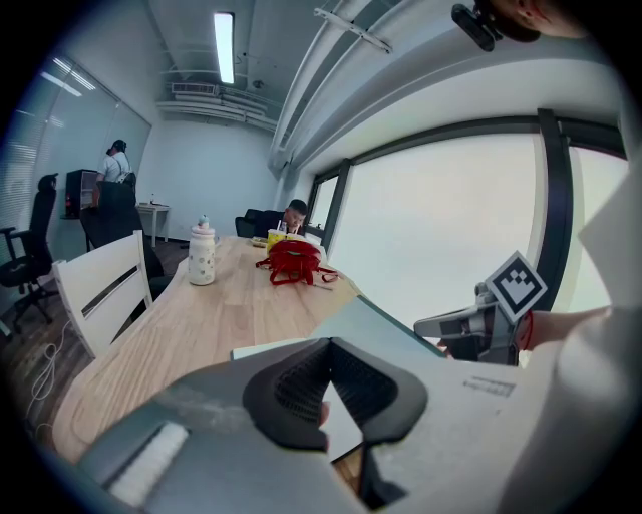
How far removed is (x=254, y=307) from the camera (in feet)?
1.181

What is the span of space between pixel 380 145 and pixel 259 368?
151.0 centimetres

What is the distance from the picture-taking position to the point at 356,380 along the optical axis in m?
0.072

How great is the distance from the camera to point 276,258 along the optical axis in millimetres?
554

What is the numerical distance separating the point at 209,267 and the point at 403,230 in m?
1.036

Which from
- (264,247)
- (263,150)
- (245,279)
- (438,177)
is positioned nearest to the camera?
(245,279)

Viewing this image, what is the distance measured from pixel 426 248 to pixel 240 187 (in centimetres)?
334.3

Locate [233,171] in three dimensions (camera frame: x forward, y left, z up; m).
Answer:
(2.540, 1.861, 1.811)

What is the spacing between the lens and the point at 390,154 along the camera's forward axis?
1.049 m

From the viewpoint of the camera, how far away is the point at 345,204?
1588mm

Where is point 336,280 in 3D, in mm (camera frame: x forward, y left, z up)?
(736, -57, -100)

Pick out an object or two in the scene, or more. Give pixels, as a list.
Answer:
- raised page (373,324)

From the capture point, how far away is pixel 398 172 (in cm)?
97.9

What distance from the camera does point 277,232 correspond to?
76.2cm

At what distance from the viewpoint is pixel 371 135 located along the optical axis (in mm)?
946

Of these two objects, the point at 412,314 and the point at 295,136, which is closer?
the point at 412,314

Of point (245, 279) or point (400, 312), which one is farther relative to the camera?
point (400, 312)

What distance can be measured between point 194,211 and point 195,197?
287 mm
